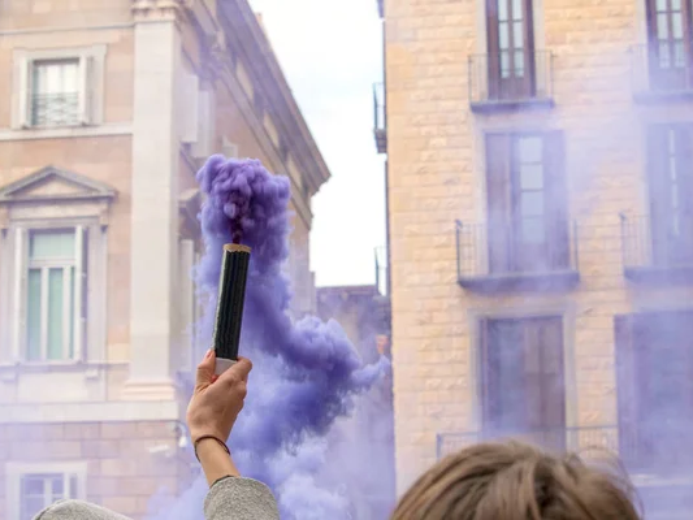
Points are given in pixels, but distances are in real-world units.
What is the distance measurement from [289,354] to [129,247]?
10.6 m

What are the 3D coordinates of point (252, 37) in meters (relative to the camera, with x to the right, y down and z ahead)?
(-1.61, -3.84, 27.01)

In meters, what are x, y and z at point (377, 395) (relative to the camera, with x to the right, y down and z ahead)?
(0.50, 2.19, 25.31)

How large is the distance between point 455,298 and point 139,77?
5.75m

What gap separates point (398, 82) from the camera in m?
20.1

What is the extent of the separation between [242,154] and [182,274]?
5.01m

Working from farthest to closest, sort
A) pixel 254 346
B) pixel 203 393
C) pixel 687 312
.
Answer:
pixel 687 312
pixel 254 346
pixel 203 393

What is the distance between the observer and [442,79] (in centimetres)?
2000

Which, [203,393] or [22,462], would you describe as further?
[22,462]

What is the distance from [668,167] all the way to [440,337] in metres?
3.55

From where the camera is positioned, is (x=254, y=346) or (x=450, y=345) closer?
(x=254, y=346)

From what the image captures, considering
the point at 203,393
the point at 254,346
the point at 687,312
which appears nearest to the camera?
the point at 203,393

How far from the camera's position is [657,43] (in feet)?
65.3

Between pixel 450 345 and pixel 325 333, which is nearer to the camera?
pixel 325 333

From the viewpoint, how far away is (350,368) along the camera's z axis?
1216 centimetres

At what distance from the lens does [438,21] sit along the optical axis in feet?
66.3

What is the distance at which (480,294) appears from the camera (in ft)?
63.8

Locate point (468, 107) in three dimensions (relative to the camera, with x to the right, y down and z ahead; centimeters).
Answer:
(154, -193, 1983)

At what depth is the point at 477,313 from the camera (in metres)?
19.5

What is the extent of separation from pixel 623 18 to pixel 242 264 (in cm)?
1807

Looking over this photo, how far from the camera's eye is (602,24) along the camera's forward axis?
66.0 ft

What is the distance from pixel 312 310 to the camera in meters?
26.7

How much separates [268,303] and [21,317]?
11.7 m
